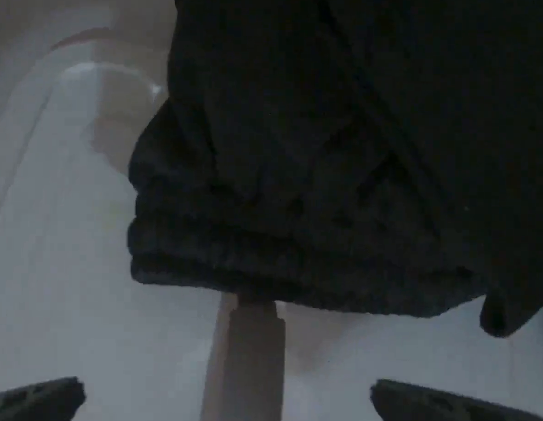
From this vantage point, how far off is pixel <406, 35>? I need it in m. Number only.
0.162

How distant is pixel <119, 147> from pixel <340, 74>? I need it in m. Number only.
0.124

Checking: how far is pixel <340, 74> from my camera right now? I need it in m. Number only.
0.166

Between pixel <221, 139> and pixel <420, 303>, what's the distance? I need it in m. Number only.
0.109

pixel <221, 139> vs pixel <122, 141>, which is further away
pixel <122, 141>

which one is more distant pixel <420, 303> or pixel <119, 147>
pixel <119, 147>

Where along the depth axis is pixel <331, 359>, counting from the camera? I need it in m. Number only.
0.197

